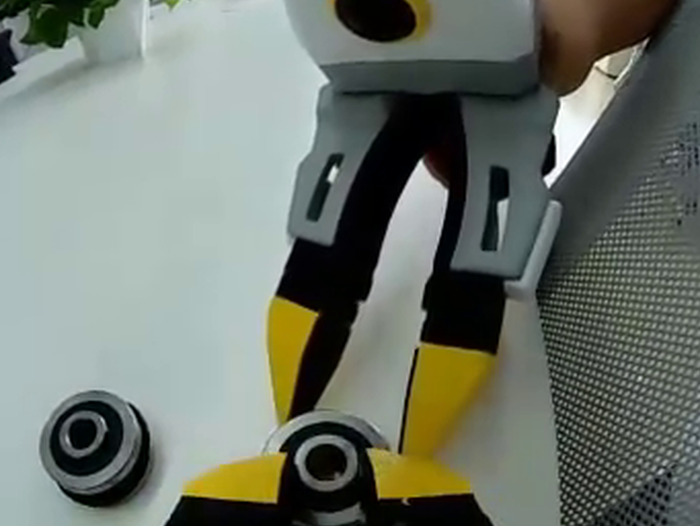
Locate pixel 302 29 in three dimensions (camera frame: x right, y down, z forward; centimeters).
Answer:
(-1.4, -6.9, 11.6)

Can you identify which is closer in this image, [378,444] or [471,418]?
[378,444]

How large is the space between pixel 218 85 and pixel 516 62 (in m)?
0.426

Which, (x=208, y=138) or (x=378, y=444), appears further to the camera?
(x=208, y=138)

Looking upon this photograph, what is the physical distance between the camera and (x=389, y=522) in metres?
0.073

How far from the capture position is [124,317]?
19.2 centimetres

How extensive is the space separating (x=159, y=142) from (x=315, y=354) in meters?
0.281

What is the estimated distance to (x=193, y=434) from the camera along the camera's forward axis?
0.485 feet

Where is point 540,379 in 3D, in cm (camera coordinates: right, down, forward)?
(7.9, 4.8, 16.4)

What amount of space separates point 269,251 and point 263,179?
0.076 meters

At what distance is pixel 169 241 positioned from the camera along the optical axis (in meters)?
0.236

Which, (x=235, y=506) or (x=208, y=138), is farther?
(x=208, y=138)

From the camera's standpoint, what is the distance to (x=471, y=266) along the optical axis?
0.398 feet

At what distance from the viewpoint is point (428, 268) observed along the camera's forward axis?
21.7cm

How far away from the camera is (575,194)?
223 millimetres

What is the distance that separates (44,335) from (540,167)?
0.232 m

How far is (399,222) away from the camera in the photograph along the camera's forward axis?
0.805 feet
